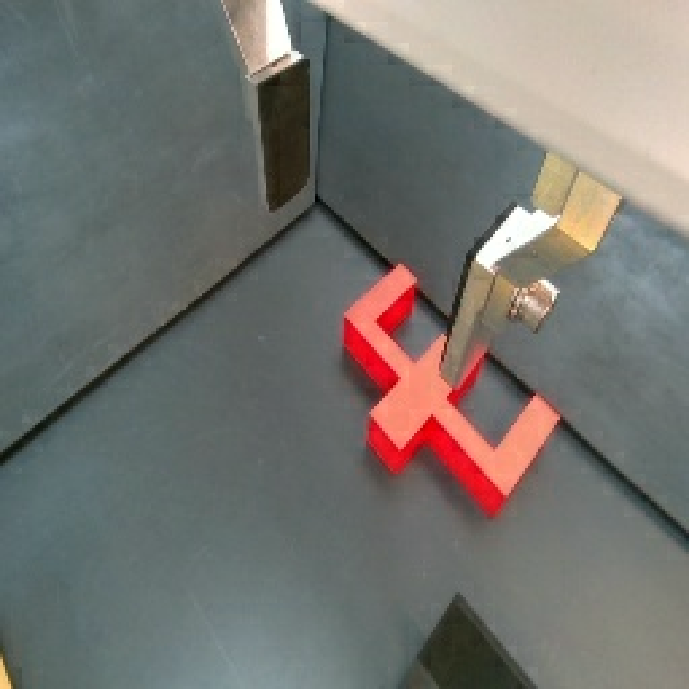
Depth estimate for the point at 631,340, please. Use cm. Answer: approx. 30.2 cm
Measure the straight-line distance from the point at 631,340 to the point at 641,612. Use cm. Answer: approx. 13.7 cm
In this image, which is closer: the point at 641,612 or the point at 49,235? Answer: the point at 641,612
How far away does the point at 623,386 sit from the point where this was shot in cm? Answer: approx. 30.4 cm
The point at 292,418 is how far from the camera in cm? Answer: approx. 33.0 cm
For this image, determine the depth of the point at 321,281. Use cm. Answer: approx. 39.8 cm
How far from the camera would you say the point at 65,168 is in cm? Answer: approx. 31.5 cm
